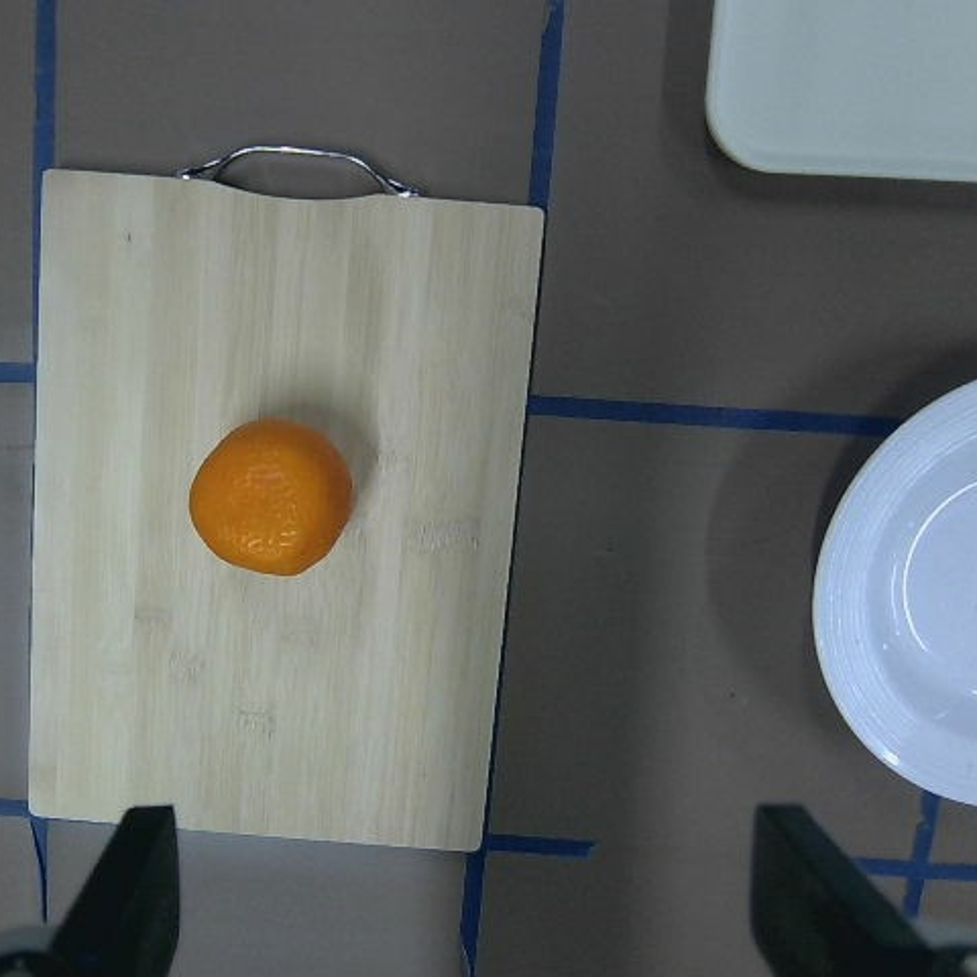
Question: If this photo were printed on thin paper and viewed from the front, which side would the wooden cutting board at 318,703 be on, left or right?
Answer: left

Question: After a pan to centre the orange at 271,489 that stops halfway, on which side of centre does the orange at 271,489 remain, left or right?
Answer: left

